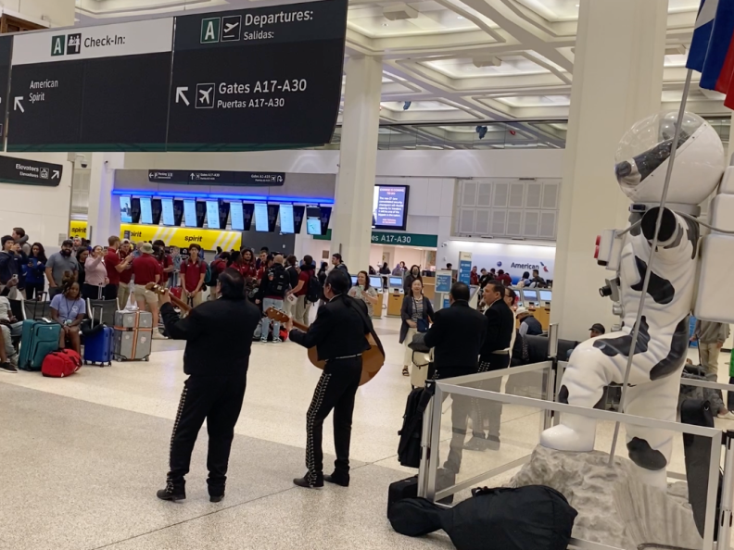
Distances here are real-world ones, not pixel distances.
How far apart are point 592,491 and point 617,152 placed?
2248 mm

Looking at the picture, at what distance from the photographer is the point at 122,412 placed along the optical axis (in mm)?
7683

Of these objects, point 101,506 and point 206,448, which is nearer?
point 101,506

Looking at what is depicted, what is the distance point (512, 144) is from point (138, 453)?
25.2 metres

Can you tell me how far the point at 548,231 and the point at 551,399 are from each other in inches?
877

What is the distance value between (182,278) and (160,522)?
1145 centimetres

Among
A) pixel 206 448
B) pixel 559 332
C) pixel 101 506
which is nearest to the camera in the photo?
pixel 101 506

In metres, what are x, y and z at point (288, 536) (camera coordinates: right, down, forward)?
(-0.46, 1.55, 4.60)

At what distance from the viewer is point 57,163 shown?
15895 millimetres

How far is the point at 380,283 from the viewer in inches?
980

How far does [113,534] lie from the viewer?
4390 mm

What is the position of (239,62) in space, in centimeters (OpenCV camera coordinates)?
(-111, -184, 675)

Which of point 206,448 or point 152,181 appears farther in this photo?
point 152,181

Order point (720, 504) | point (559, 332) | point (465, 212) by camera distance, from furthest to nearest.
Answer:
point (465, 212), point (559, 332), point (720, 504)

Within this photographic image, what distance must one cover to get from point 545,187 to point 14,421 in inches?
901

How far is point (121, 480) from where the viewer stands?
5460 millimetres

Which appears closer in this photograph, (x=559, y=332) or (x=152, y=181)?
(x=559, y=332)

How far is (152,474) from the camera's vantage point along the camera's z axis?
5.66 m

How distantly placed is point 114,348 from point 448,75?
1527 centimetres

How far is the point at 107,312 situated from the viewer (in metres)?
11.0

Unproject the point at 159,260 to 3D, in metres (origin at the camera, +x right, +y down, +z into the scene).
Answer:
(-4.75, -0.33, 17.84)

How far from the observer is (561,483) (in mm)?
4710

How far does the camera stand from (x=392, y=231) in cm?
3022
